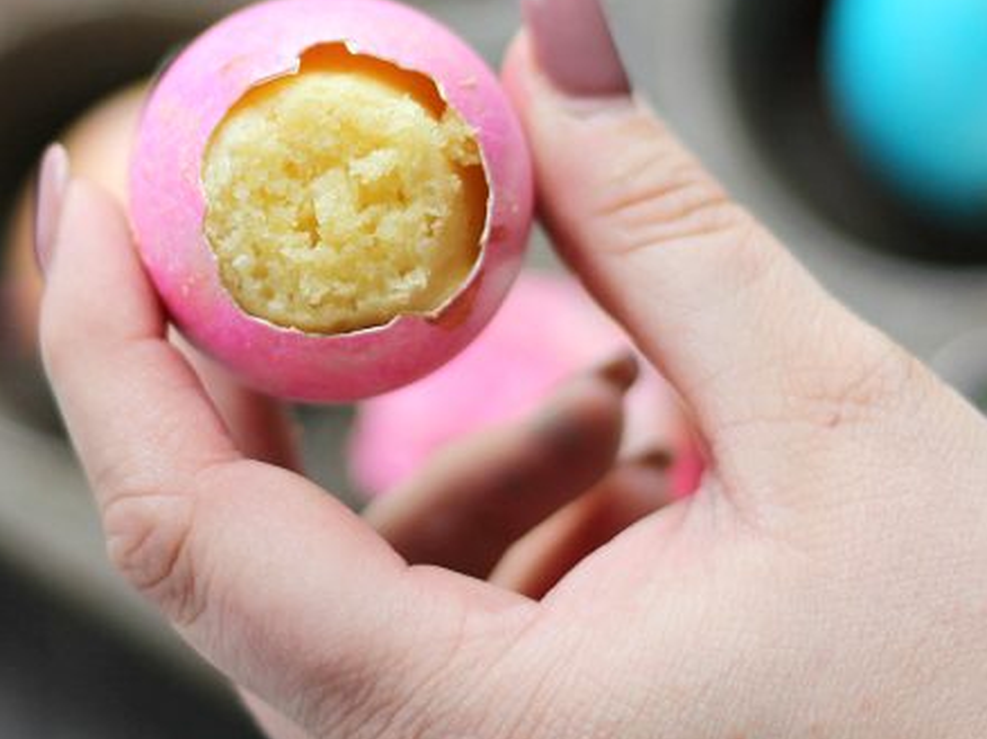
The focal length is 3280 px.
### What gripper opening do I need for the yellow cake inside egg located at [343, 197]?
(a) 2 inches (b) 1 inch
b

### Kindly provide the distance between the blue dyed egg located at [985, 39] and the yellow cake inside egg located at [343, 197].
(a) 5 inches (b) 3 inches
a

